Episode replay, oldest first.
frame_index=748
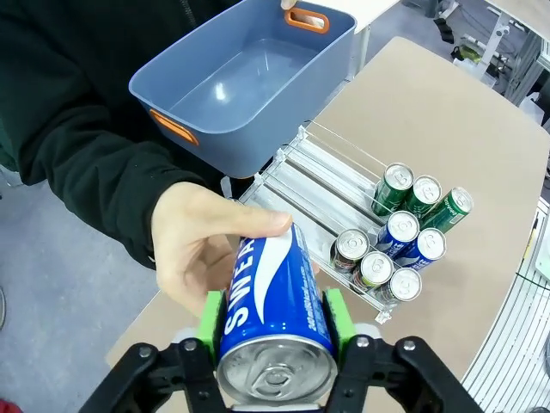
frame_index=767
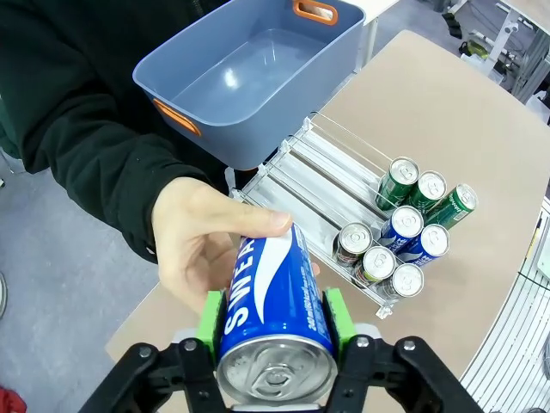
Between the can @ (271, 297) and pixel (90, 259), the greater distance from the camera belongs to pixel (90, 259).
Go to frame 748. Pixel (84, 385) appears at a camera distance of 1260 mm.
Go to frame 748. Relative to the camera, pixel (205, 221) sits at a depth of 207 mm.
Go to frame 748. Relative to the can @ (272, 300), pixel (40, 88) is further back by 182 mm.
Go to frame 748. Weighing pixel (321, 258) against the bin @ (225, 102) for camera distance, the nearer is the bin @ (225, 102).
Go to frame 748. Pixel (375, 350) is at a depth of 98 mm.
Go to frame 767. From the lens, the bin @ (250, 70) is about 437 mm away.
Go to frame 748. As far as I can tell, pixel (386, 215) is 583 mm from the camera.
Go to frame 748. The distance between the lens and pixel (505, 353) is 578 mm.
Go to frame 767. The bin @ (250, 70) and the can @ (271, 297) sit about 400 mm from each other.
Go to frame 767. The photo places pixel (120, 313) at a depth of 1424 mm.
